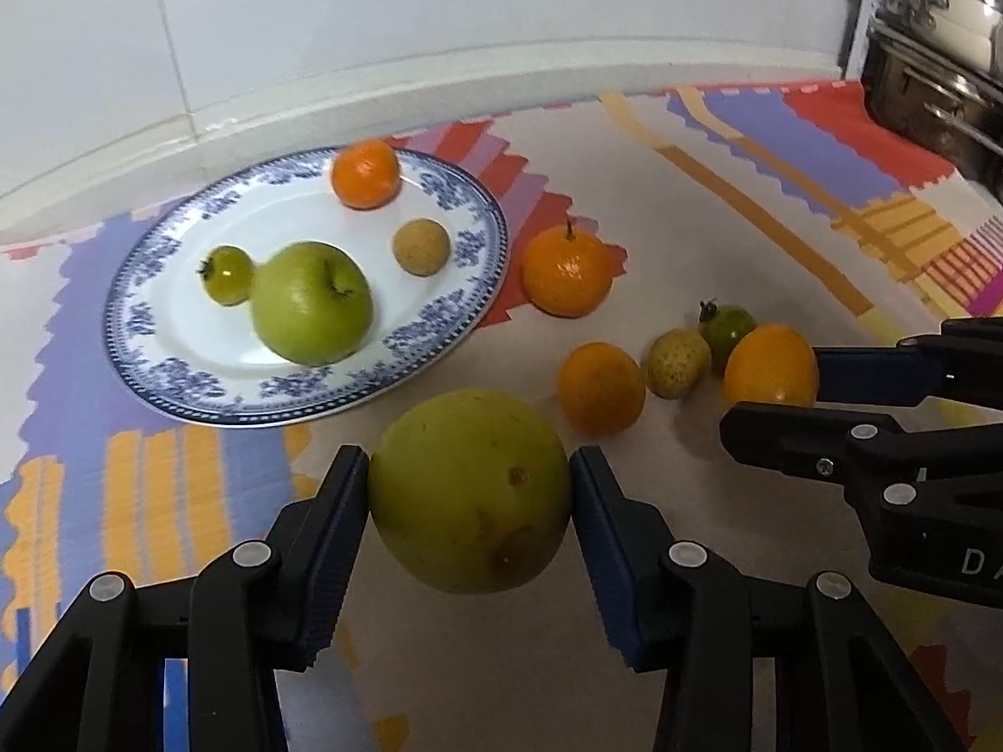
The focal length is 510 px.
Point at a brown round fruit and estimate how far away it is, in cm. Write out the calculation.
Pixel: (420, 248)
Edges: (405, 224), (440, 270)
Apparent size = sqrt((440 - 405)^2 + (270 - 224)^2) = 58 px
True size: about 2.7 cm
Distance from the camera = focal length * true size / apparent size = 510 * 2.7 / 58 = 23.7 cm
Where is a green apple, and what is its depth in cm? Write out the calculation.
Pixel: (312, 303)
Edges: (276, 254), (345, 358)
Apparent size = sqrt((345 - 276)^2 + (358 - 254)^2) = 125 px
True size: about 4.8 cm
Distance from the camera = focal length * true size / apparent size = 510 * 4.8 / 125 = 19.6 cm
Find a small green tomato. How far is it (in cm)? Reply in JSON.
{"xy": [228, 273], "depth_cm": 22.4}
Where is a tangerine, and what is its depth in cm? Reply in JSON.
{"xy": [366, 173], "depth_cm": 27.2}
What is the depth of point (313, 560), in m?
0.075
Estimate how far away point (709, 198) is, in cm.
29.9
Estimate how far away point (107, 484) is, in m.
0.167
